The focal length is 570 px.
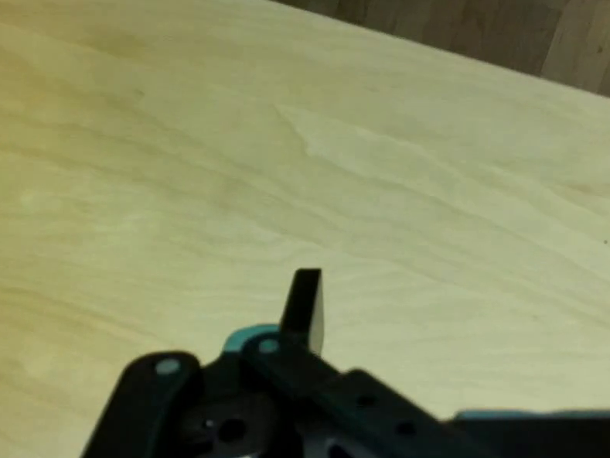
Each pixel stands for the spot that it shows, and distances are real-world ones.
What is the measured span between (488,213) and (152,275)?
241mm

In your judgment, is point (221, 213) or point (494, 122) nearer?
point (494, 122)

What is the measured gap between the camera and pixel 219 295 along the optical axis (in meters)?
0.419

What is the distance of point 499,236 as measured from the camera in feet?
1.191

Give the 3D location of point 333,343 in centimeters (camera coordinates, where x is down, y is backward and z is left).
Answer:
(8.2, -40.9, -2.1)

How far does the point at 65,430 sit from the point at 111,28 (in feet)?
1.014

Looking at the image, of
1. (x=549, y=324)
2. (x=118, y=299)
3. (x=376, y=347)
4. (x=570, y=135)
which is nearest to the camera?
(x=570, y=135)

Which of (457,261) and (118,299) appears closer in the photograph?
(457,261)

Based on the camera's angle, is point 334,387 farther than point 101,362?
No

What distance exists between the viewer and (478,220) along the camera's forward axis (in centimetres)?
36.4

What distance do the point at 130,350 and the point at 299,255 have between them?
15.3 centimetres

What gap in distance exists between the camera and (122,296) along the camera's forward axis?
1.426ft

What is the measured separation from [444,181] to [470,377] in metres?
0.143

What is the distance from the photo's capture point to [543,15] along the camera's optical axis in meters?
0.976

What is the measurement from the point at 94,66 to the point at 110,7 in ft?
0.131

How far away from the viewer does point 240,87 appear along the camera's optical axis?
37.8 cm

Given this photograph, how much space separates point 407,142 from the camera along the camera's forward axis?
1.188ft

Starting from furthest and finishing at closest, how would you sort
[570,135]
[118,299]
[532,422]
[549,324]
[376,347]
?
[118,299] > [376,347] > [549,324] > [570,135] > [532,422]

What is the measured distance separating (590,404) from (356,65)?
0.282 m

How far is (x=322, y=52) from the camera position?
1.186ft

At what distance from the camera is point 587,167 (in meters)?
0.340

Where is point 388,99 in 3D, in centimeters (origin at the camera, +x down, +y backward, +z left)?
(-8.3, -35.9, -5.4)

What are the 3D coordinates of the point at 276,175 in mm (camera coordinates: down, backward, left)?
(-36, -387, 19)
